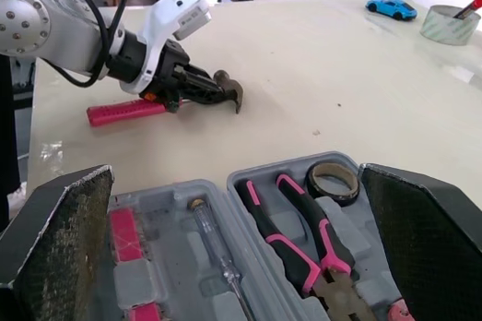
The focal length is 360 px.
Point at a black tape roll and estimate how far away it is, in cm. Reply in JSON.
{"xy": [337, 171], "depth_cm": 30.7}
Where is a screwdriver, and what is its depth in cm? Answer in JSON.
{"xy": [203, 214], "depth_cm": 26.7}
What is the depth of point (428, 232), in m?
0.07
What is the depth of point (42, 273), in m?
0.06
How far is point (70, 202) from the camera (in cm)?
7.2
